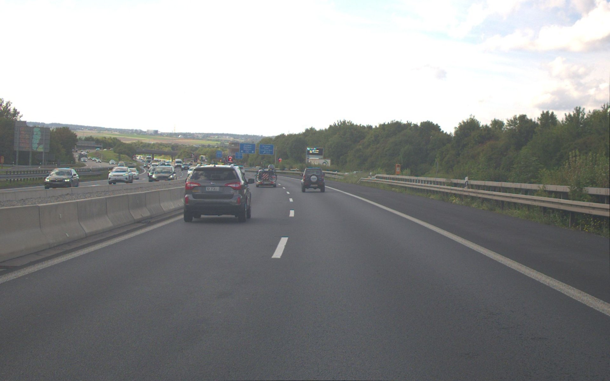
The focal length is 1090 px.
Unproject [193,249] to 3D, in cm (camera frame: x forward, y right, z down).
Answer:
(2095, -211, 120)

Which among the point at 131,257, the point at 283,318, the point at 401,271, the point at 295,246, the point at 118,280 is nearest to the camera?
the point at 283,318

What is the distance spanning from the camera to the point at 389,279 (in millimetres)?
15279

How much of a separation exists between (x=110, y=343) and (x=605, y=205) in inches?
844

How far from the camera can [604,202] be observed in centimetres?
3018

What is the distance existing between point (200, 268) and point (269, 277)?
1.62 meters

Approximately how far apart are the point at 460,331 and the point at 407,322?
2.49 feet

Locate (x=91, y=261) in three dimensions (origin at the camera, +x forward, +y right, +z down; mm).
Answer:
(17943, -3488, 1232)

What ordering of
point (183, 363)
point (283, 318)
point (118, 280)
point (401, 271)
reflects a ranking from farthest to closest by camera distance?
1. point (401, 271)
2. point (118, 280)
3. point (283, 318)
4. point (183, 363)

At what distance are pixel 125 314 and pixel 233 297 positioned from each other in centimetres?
188

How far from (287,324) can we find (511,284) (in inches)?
195

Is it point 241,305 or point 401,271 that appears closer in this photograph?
point 241,305

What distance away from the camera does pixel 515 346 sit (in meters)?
9.54

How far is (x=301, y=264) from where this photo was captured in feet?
58.6

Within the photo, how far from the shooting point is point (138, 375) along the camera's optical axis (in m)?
8.09

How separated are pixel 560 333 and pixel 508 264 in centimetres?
750

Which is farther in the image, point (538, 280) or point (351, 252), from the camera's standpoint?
point (351, 252)

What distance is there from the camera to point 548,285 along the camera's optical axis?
1456 centimetres

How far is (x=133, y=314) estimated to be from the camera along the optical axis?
460 inches

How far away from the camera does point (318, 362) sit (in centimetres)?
873

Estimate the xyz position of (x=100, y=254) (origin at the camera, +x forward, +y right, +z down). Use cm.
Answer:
(1958, -364, 121)

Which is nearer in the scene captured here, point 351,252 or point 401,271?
point 401,271

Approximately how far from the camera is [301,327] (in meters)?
10.7
